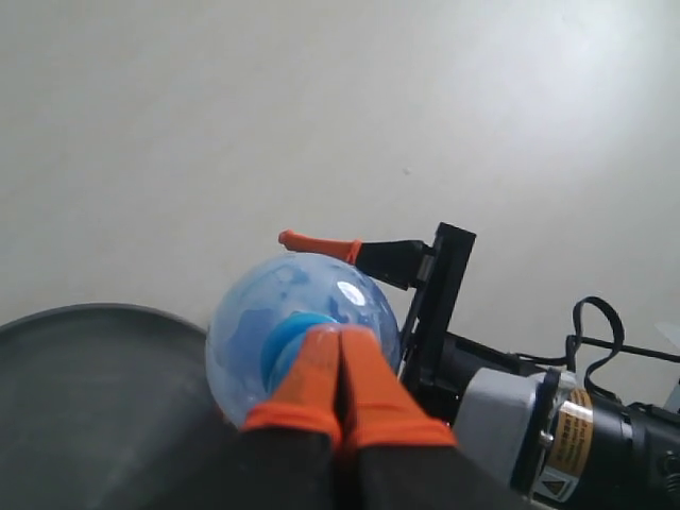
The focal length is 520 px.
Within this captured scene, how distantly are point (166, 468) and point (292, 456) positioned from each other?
32.3cm

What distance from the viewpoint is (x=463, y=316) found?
43.5cm

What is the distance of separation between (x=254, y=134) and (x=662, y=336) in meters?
0.404

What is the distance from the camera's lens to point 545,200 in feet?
1.613

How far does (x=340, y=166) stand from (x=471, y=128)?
139 millimetres

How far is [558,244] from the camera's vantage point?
0.479 metres

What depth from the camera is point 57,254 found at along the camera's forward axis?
0.373 m

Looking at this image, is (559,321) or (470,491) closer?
(470,491)

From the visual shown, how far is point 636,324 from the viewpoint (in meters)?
0.472

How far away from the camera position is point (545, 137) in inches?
20.31

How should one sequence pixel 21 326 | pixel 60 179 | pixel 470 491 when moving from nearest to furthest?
1. pixel 470 491
2. pixel 21 326
3. pixel 60 179

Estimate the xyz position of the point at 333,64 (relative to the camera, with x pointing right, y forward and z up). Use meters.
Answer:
(-0.005, 0.484, 0.154)

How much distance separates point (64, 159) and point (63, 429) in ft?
0.629

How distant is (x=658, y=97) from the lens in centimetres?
57.1

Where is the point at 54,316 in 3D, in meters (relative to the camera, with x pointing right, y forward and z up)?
(-0.186, 0.346, -0.055)

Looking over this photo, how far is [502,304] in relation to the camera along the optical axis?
1.464 ft

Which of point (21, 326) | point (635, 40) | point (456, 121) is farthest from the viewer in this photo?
point (635, 40)

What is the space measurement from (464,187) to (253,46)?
0.228 metres

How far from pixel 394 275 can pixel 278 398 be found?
213 millimetres

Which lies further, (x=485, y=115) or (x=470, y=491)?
(x=485, y=115)

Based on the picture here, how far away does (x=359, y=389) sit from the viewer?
0.090 metres

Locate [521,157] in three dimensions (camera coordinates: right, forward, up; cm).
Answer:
(17.4, 50.1, 7.0)

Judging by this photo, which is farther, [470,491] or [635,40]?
[635,40]
